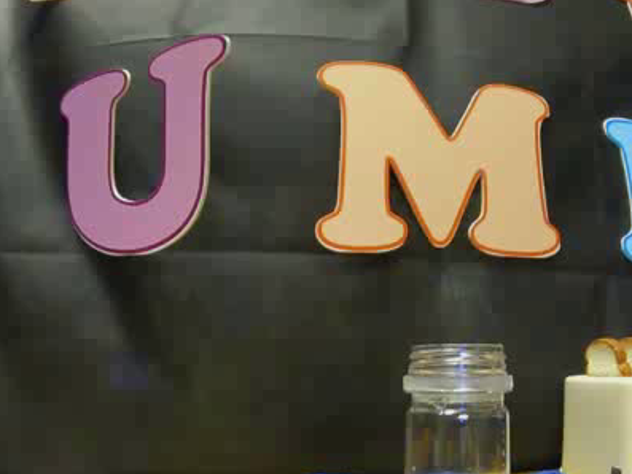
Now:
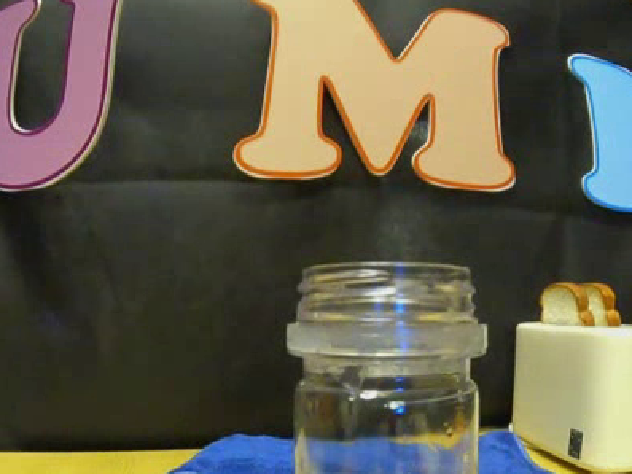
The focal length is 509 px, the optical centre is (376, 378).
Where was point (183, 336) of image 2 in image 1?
[273, 388]
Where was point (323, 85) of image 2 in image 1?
[389, 164]
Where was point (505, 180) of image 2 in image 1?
[551, 246]
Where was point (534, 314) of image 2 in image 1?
[580, 367]
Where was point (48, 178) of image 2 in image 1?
[152, 247]
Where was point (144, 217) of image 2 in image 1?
[236, 283]
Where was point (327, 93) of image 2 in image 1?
[392, 172]
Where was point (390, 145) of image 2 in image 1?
[449, 219]
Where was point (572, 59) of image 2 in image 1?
[607, 123]
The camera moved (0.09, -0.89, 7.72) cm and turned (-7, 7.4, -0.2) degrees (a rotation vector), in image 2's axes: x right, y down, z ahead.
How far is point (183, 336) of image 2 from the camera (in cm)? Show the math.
Match in image 1: (273, 388)
Lens distortion: too large to triangulate
Depth ≈ 51.4 cm
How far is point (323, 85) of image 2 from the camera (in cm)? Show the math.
Match in image 1: (389, 164)
Lens distortion: too large to triangulate
Depth ≈ 49.3 cm
